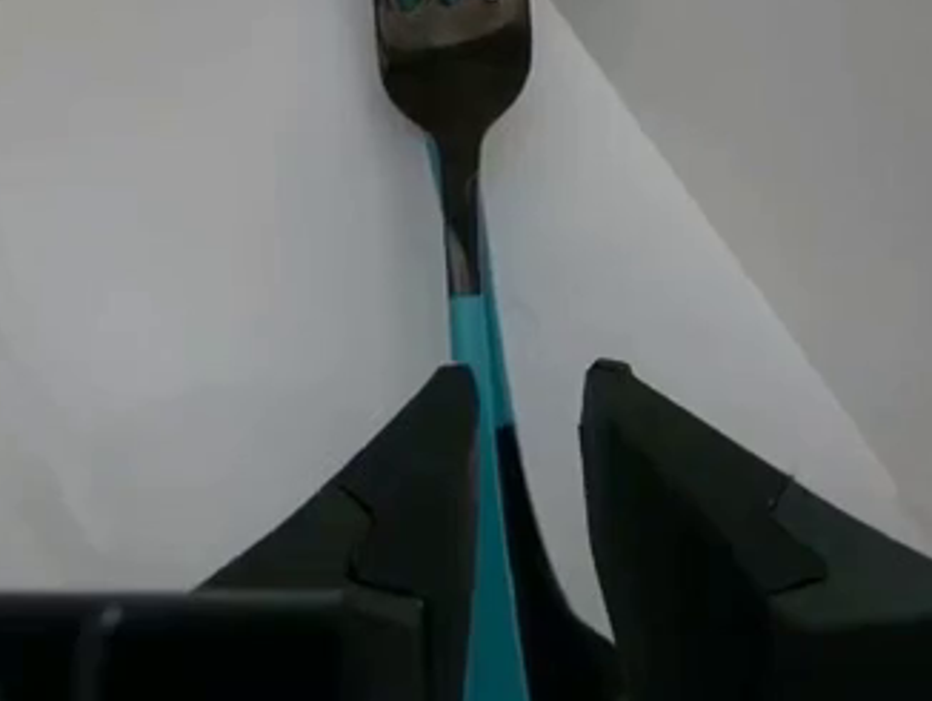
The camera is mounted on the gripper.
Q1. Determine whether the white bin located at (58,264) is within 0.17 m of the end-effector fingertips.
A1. yes

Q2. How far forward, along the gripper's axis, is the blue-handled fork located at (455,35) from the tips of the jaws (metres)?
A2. 0.05 m

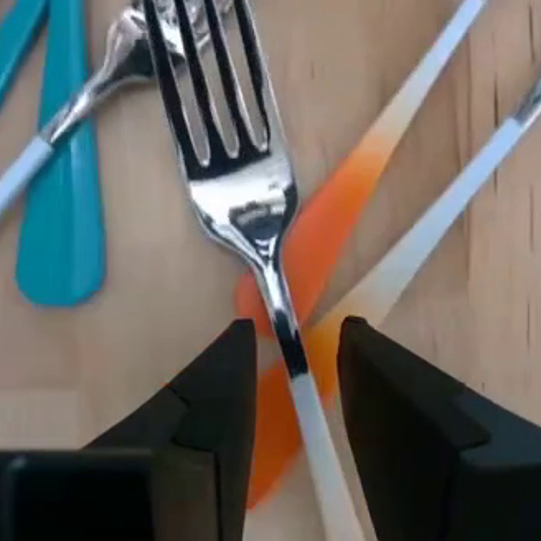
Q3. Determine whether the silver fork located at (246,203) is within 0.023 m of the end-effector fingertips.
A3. no

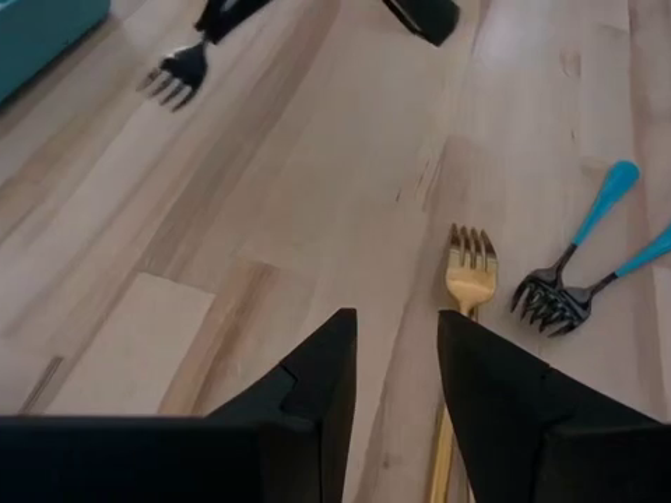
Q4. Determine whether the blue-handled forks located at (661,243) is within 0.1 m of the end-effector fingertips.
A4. no

